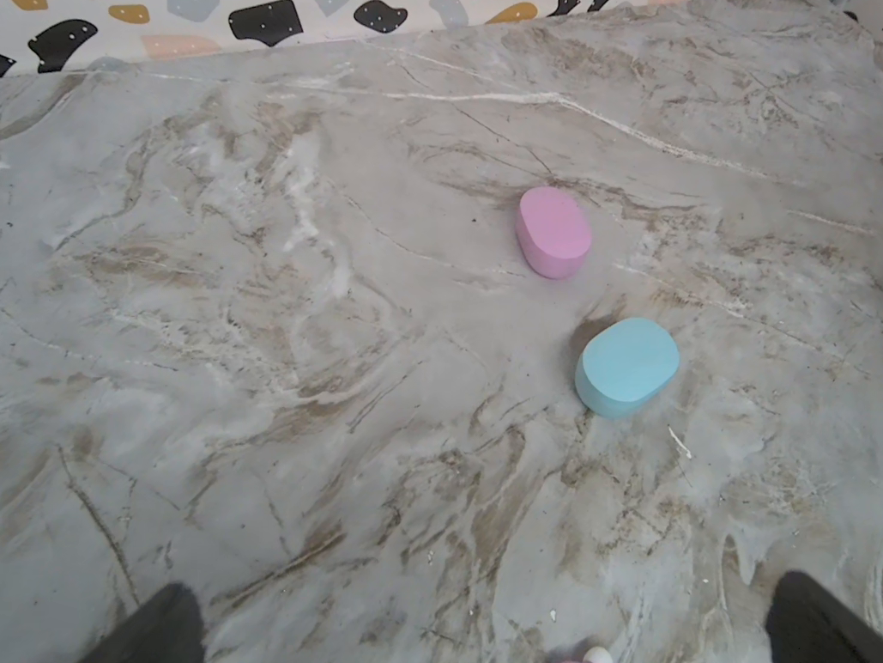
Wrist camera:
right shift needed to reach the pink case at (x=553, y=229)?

yep

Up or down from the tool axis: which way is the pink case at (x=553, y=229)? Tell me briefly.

Shift down.

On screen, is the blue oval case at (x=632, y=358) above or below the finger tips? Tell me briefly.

In the image, the blue oval case at (x=632, y=358) is above the finger tips.

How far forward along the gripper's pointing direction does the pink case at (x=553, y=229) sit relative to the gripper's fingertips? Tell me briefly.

About 27.7 cm along the axis.

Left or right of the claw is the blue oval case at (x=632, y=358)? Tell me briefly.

Right.

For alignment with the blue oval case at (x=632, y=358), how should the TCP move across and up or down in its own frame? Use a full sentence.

It's 8.5 cm right and 8.4 cm down in the gripper's frame.

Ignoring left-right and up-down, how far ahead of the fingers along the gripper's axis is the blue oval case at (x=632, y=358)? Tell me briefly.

That'd be 20.1 cm.

